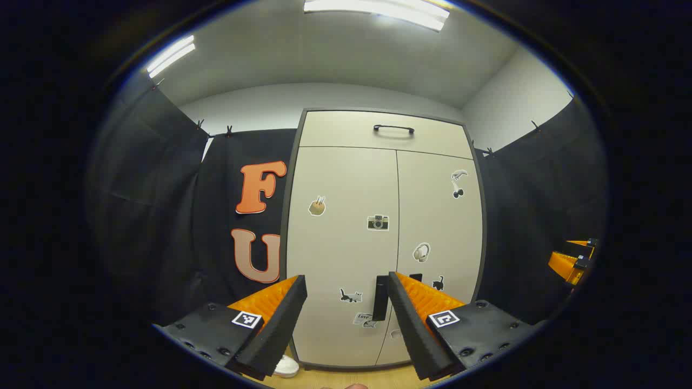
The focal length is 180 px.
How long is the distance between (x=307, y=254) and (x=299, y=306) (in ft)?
0.892

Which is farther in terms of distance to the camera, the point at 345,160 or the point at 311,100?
the point at 311,100

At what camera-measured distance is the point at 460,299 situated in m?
0.311

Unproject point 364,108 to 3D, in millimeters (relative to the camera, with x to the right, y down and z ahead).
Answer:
(60, -328, 491)

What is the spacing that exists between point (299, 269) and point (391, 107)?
86.19 inches

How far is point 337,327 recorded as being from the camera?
325mm

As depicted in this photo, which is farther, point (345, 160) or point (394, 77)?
point (394, 77)

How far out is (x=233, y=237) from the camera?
0.775 metres

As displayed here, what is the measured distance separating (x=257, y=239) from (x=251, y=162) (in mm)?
503

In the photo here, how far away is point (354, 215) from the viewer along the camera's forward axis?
394 mm

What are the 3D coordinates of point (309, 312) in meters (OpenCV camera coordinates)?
(-0.091, 0.327, 0.337)

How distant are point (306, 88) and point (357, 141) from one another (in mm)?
2017

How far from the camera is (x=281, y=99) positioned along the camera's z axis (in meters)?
1.731

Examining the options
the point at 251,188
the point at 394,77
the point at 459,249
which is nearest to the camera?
the point at 459,249

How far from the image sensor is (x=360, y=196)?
40.5 cm

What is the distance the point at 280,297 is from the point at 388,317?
38.3 cm

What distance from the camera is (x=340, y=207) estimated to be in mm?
400

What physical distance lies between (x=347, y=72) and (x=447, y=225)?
2.334 m

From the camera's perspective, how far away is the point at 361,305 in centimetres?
34.0

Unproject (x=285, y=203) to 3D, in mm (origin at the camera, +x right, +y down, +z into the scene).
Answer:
(-147, 17, 403)

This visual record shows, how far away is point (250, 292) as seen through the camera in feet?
2.443

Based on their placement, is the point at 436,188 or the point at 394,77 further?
the point at 394,77

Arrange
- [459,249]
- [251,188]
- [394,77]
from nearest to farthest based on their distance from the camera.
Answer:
[459,249]
[251,188]
[394,77]
